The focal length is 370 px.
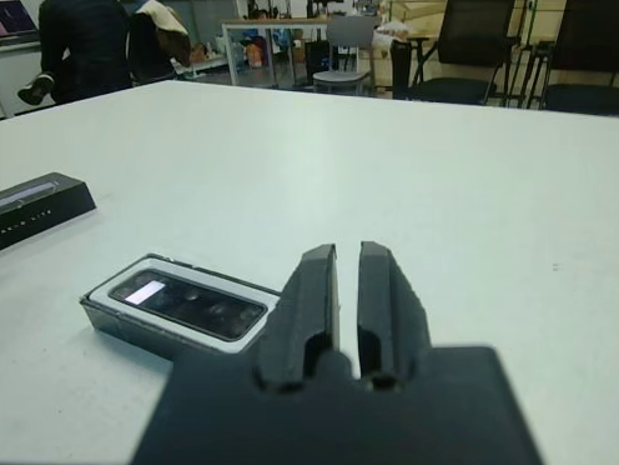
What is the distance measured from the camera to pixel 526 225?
28.0 centimetres

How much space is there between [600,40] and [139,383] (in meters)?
3.095

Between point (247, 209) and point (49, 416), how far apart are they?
0.209 m

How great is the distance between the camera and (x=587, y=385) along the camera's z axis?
0.155m

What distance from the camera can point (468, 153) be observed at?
16.51 inches

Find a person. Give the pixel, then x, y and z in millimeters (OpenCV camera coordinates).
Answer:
[77,26], at (-1207, -1071, 2144)

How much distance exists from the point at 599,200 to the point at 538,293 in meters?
0.159

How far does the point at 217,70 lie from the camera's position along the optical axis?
5.309 metres

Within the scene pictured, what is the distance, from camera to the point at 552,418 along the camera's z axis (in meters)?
0.144

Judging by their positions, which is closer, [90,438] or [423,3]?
[90,438]

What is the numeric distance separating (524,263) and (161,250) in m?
0.262

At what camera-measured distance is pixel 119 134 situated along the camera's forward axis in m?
0.579

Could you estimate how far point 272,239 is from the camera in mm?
293

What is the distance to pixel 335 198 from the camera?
34.8 centimetres

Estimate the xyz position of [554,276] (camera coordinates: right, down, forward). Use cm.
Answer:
(15.8, 2.8, 22.3)

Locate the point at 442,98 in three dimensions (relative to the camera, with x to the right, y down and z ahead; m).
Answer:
(0.872, -0.877, 2.443)

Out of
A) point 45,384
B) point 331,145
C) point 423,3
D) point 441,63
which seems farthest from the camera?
point 423,3

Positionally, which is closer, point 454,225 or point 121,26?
point 454,225
